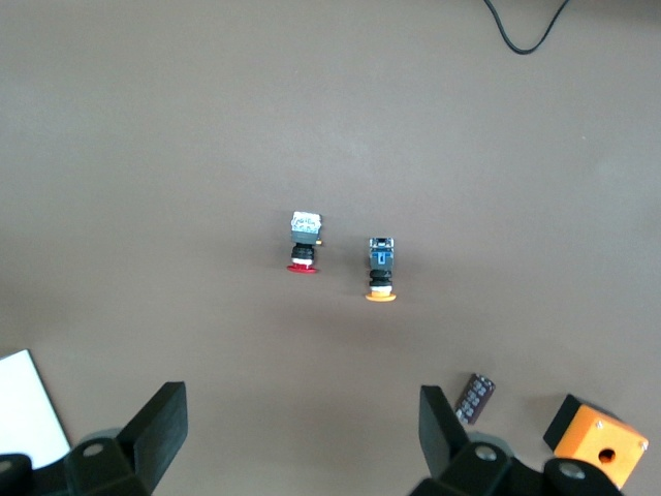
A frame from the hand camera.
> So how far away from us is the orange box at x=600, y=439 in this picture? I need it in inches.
Roughly 19.3 inches
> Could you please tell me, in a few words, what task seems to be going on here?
Possibly picking up small objects
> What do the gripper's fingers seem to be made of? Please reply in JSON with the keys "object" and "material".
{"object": "gripper fingers", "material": "black plastic or coated metal"}
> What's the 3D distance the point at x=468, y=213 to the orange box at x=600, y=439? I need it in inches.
Roughly 12.7 inches
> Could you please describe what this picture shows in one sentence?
Two small toy-like figures lie on a plain greyish-beige surface, with black gripper fingers, an orange and black block, a small dark object with light markings and a white item along the bottom, and a dark cable at the top.
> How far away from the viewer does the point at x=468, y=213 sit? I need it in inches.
Roughly 20.5 inches
